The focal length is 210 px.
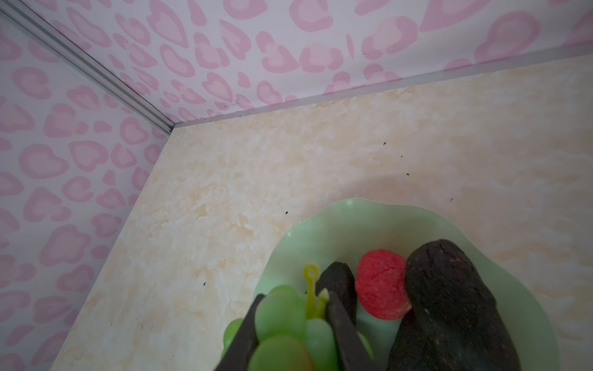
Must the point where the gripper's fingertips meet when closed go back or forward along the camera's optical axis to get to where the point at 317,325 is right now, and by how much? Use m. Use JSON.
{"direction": "back", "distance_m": 0.022}

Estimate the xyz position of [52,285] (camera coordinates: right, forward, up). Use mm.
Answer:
(-560, 478, -215)

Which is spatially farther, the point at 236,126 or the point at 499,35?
the point at 236,126

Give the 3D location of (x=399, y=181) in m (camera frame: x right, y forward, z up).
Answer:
(0.132, 0.262, 0.005)

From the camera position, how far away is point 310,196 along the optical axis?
311mm

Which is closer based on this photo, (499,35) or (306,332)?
(306,332)

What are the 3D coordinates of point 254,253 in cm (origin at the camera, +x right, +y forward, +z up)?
(-6.1, 31.5, -9.5)

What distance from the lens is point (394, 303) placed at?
174mm

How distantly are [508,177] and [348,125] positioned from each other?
199 millimetres

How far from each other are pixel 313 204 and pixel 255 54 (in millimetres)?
279

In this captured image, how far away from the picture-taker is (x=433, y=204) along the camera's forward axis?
0.765 feet

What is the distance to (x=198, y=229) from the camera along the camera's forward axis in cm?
39.1

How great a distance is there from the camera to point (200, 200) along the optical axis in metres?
0.424

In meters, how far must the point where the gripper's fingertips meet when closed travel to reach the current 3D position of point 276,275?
0.135

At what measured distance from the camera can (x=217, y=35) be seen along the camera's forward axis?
0.367m

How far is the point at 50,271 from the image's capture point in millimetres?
477

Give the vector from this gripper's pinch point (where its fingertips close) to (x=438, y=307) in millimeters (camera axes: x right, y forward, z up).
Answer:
(93, 38, -22)

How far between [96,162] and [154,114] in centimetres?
19.2

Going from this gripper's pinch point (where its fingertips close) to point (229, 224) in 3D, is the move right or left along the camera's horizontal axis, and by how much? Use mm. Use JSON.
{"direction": "left", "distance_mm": 113}

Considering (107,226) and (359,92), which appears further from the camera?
(107,226)

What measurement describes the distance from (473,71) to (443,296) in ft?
0.994

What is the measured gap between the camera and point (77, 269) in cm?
51.4

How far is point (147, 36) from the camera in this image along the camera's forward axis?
406 millimetres

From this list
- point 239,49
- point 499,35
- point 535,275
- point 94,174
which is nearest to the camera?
point 535,275

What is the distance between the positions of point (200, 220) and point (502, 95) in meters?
0.485

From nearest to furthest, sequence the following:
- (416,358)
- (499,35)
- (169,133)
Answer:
(416,358) → (499,35) → (169,133)

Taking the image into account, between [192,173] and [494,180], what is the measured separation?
0.515m
